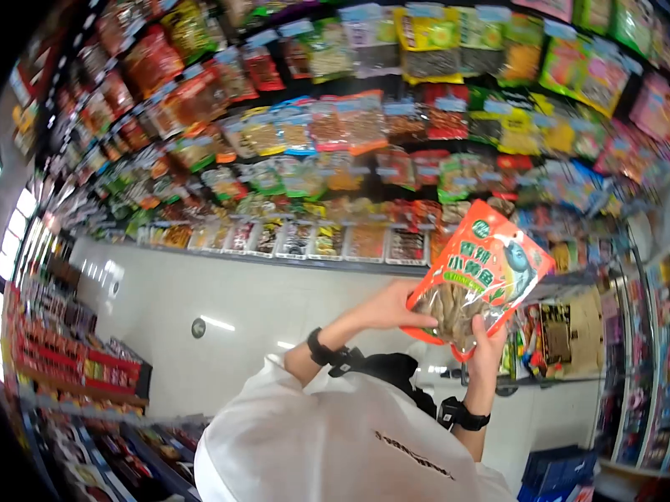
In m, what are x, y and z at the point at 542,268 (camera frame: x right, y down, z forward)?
(0.318, 0.028, 0.303)

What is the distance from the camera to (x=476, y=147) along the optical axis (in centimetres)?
87.0

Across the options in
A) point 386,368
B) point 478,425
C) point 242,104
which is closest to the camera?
point 478,425

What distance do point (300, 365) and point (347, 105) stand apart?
2.584 feet

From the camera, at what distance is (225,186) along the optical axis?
1.37 metres

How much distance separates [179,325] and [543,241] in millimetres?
2838

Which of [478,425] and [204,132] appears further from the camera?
[204,132]

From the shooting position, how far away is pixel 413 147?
3.061 ft

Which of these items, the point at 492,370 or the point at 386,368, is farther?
the point at 386,368

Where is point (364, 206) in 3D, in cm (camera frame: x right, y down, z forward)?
(15.1, -22.9, 131.5)

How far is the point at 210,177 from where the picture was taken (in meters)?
1.32

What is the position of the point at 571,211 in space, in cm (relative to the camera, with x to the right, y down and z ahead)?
(119.3, -20.5, 88.3)

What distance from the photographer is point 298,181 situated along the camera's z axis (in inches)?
48.72

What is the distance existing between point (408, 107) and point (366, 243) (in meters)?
0.99

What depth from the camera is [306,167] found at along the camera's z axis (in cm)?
111.8

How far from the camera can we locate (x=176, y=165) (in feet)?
4.02

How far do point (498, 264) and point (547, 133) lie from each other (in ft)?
2.41

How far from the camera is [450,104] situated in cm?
61.5

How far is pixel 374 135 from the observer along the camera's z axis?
2.929 ft

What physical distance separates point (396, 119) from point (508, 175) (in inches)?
21.45

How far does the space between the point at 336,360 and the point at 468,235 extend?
0.30 meters

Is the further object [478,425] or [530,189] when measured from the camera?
[530,189]

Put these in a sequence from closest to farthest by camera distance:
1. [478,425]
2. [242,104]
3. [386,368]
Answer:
[478,425] < [386,368] < [242,104]
